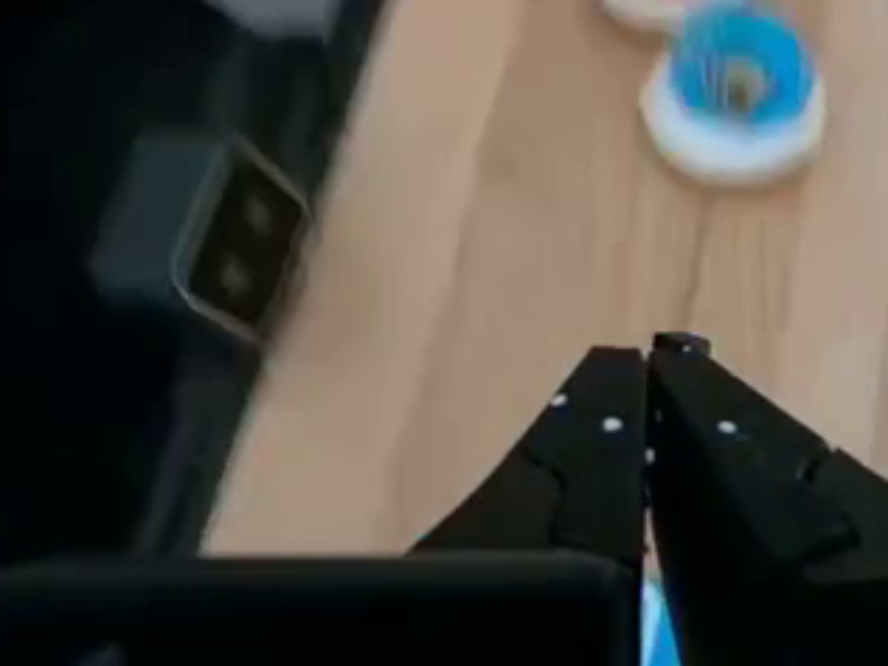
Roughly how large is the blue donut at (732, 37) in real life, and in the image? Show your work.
Physical size ≈ 3.9 cm
Opposite edges: (677, 39), (808, 97)
Size in the image = √((808 - 677)² + (97 - 39)²) = 143 px
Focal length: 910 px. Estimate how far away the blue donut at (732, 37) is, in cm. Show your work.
Depth = focal length × physical size / size in the image = 910 × 3.9 / 143 = 24.8 cm
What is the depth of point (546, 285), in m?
0.250
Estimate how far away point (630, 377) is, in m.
0.091
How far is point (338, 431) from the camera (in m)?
0.243
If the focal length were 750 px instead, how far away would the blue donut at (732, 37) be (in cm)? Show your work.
Depth = focal length × physical size / size in the image = 750 × 3.9 / 143 = 20.5 cm
